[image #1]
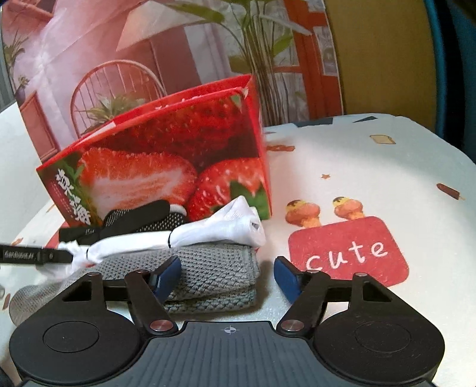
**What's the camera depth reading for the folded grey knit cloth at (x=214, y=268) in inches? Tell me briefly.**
Maybe 5.3 inches.

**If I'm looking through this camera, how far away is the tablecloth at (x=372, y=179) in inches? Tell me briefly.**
9.1 inches.

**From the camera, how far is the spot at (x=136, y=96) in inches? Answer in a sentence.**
Its depth is about 23.6 inches.

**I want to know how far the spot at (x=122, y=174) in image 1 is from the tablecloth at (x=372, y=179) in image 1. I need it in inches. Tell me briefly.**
Somewhere around 11.3 inches.

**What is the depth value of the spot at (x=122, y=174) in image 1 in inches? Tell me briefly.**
Somewhere near 8.4 inches.

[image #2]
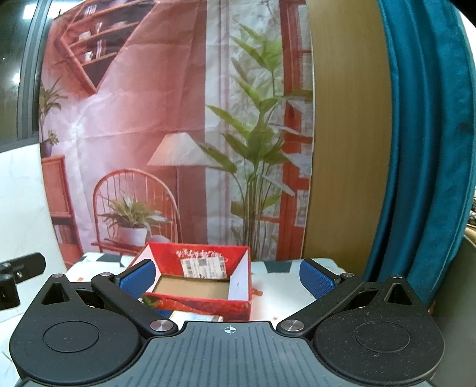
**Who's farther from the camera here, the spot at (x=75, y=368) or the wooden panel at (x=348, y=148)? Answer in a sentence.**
The wooden panel at (x=348, y=148) is further.

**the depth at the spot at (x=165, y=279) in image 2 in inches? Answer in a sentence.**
It's roughly 26.2 inches from the lens.

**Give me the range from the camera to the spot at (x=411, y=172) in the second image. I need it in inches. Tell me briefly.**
Approximately 15.9 inches.

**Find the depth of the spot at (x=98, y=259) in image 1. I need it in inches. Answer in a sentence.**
It's 8.2 inches away.

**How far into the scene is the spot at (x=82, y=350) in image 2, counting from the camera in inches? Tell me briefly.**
Approximately 1.5 inches.

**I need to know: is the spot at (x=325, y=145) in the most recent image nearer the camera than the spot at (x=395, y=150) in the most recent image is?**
No.

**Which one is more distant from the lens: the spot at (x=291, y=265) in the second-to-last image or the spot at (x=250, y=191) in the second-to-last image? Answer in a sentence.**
The spot at (x=250, y=191) in the second-to-last image is the farther one.

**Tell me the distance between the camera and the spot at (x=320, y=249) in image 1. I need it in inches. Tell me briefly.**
About 6.9 inches.

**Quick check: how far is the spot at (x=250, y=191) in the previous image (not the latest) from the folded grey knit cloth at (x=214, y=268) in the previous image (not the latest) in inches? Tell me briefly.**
Around 3.8 inches.

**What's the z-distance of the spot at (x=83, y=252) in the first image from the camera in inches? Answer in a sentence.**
Its depth is about 8.5 inches.

